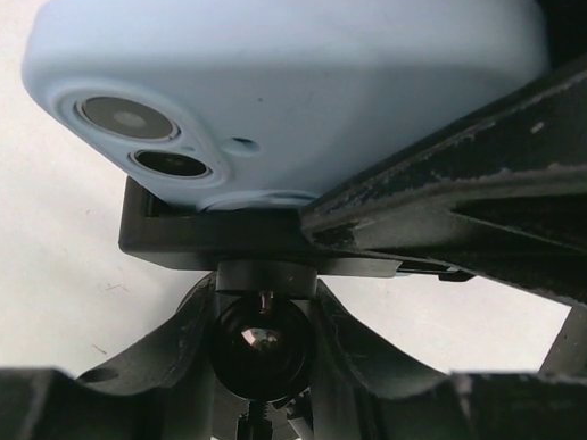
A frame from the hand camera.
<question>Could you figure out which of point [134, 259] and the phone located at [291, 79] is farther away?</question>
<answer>point [134, 259]</answer>
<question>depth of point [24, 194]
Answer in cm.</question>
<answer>29.4 cm</answer>
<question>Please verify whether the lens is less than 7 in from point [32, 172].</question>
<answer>no</answer>
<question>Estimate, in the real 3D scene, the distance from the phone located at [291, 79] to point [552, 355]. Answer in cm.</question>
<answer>30.4 cm</answer>
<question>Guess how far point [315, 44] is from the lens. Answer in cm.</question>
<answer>6.1 cm</answer>
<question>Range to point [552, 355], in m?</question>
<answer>0.293 m</answer>
